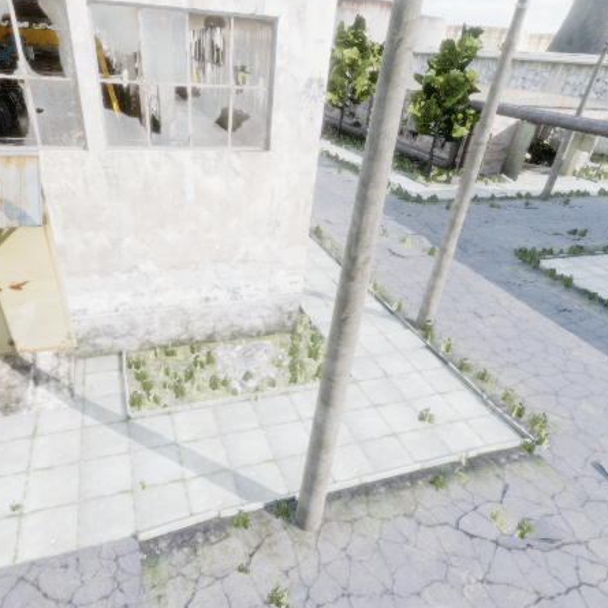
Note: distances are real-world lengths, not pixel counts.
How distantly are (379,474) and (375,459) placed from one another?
55cm

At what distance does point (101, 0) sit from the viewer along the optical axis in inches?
329

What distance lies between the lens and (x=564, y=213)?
29.1 metres

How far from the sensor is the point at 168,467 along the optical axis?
8742 millimetres

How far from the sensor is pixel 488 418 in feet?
37.3

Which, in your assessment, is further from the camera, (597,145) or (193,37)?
(597,145)

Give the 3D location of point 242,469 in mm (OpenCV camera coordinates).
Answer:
(-1329, 3532, 8962)

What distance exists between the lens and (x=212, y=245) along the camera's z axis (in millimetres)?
11398

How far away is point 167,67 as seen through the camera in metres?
12.9

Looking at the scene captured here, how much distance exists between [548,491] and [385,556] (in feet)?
13.7

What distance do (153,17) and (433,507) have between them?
14.1 metres

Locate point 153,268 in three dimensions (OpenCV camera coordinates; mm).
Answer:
(-3911, -885, 11068)

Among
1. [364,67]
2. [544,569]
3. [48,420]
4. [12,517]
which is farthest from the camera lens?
[364,67]

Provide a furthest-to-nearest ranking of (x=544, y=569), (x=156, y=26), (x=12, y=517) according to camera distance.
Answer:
1. (x=156, y=26)
2. (x=544, y=569)
3. (x=12, y=517)

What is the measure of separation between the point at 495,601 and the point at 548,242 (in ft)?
67.8

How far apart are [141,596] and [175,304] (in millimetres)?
7128

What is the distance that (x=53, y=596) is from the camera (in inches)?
248

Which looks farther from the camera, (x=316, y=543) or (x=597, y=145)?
(x=597, y=145)

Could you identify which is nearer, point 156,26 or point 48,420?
point 48,420

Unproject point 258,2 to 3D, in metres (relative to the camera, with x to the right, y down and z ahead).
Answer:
(-0.97, -6.07, 9.30)

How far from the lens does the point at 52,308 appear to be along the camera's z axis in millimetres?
10503

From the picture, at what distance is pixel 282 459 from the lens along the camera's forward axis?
367 inches

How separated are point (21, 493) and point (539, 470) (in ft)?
35.9
